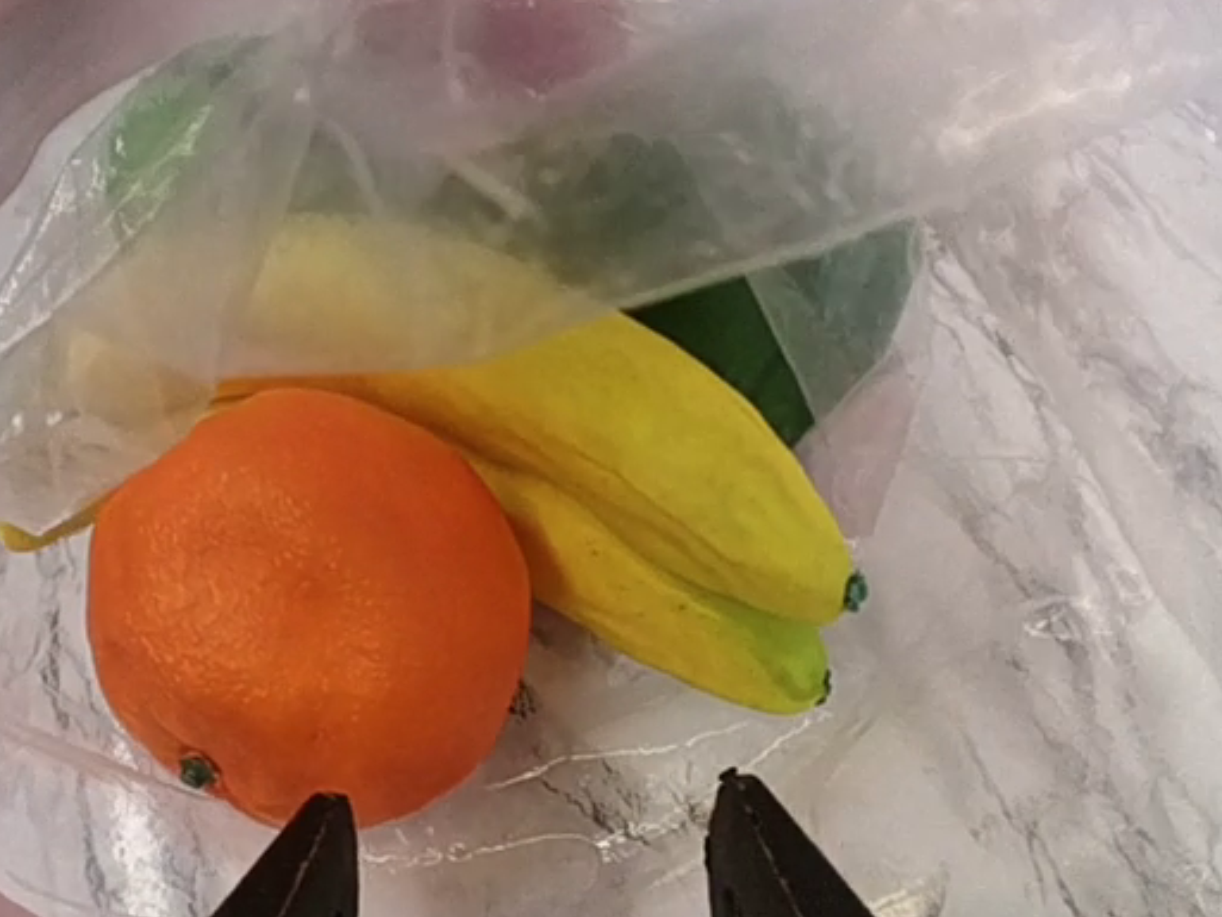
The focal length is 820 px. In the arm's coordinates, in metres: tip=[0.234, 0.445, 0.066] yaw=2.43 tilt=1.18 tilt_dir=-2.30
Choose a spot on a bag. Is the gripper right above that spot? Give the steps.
Bag: at (1027, 515)
Going straight down, the gripper lands at: (517, 894)
Gap right in the image ≈ 0.139 m
Gap up in the image ≈ 0.082 m
Image right, in the arm's axes = (cos(yaw), sin(yaw)) = (cos(2.43), sin(2.43)) = (-0.757, 0.653)
Image up, in the arm's axes = (-sin(yaw), cos(yaw)) = (-0.653, -0.757)
Move = gap right × image right + gap up × image up = 0.139 × (-0.757, 0.653) + 0.082 × (-0.653, -0.757) = (-0.159, 0.029) m
Target = tip + move = (0.234, 0.445) + (-0.159, 0.029) = (0.075, 0.474) m
Length of the move = √((-0.159)² + 0.029²) = 0.162 m
Lined up (within 0.02 m)? 0.162 ≥ 0.02, so no
